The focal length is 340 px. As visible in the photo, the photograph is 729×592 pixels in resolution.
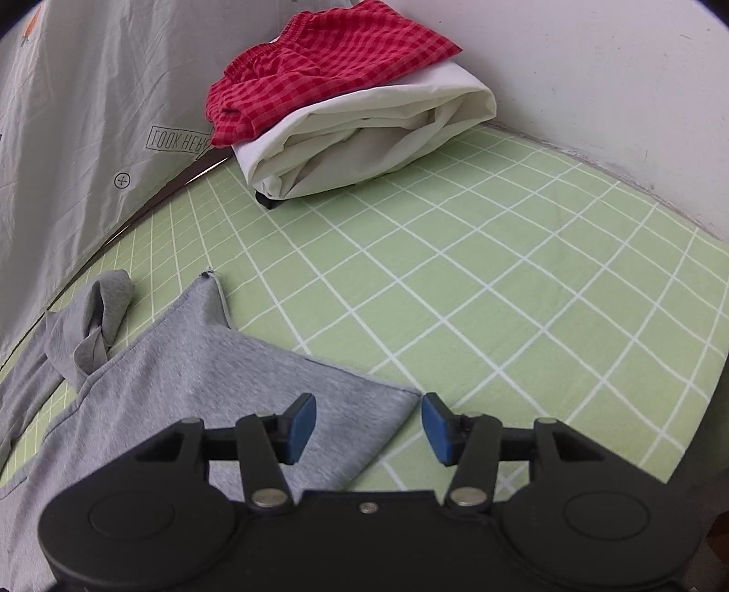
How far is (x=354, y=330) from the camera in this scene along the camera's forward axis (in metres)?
0.212

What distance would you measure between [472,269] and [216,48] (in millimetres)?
513

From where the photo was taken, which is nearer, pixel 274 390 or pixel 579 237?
pixel 274 390

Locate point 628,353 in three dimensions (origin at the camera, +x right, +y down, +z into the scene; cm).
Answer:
(14.6, 2.2, 15.2)

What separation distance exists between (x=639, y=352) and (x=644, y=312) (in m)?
0.032

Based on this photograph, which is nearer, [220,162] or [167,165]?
[167,165]

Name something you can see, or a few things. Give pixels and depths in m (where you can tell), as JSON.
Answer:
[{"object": "folded white cloth", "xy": [365, 137], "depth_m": 0.293}, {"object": "bare sheet", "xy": [524, 283], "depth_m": 0.203}, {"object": "grey printed sheet", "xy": [82, 114]}]

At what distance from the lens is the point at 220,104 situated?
0.265m

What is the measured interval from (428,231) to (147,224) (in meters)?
0.469

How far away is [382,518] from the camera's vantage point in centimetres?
5.1

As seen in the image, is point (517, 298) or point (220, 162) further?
point (220, 162)

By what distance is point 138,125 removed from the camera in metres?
0.371

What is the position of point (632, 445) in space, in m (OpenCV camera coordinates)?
(0.129, 0.064, 0.122)

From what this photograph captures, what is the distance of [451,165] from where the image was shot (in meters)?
0.315

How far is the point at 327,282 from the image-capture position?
247 millimetres

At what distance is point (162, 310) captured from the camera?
11.16 inches

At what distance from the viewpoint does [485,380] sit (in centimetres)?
17.0

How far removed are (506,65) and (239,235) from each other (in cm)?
35.4
